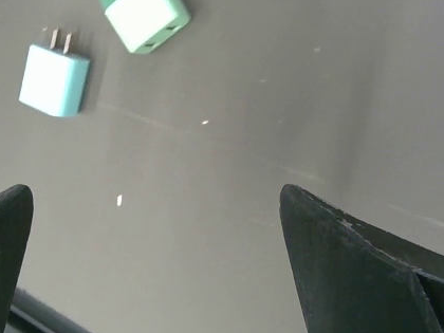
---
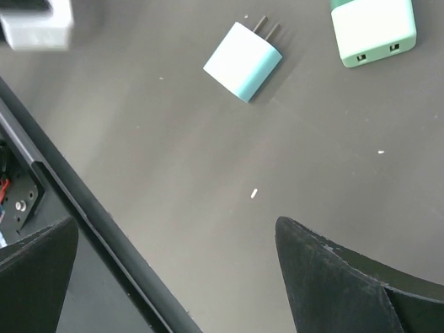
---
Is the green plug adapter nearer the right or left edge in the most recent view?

right

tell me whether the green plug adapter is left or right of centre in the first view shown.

left

